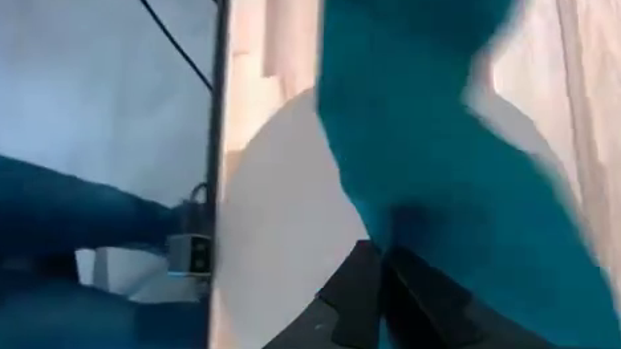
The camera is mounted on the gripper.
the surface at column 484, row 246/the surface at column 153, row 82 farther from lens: The surface at column 153, row 82
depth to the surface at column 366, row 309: 67 mm
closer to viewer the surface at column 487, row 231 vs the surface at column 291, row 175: The surface at column 487, row 231
